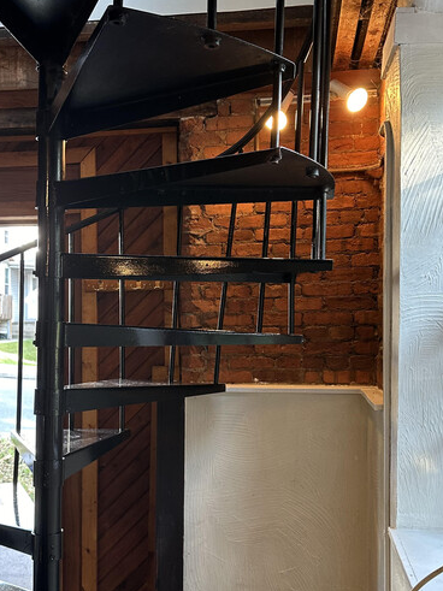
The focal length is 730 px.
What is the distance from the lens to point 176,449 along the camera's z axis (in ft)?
10.7

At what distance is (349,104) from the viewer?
10.2 feet

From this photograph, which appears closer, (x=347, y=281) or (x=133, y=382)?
(x=133, y=382)

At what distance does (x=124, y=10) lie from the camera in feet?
5.28

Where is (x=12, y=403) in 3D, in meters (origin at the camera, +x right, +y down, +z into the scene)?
(-1.18, 0.61, 4.07)

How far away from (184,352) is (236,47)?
188cm

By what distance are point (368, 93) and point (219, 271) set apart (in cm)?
158

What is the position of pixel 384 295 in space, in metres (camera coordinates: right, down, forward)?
(0.57, 0.00, 2.59)

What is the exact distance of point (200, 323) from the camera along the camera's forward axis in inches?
137

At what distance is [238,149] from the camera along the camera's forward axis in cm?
279

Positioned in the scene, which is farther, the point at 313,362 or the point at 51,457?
the point at 313,362

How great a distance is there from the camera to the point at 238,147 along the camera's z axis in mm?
2718

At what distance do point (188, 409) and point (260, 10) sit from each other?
1.78 m

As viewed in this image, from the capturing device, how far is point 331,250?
137 inches

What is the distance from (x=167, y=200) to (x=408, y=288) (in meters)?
0.76

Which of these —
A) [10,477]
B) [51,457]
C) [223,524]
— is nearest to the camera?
[51,457]

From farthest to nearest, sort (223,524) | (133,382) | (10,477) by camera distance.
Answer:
(10,477)
(223,524)
(133,382)

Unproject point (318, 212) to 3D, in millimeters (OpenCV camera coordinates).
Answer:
(292, -250, 2239)

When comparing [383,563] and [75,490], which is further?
[75,490]

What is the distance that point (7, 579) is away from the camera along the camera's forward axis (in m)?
3.80

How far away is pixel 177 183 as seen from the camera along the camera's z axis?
1.99 metres

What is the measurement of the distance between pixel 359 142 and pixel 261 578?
2036 millimetres

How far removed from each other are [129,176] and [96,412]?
5.87ft
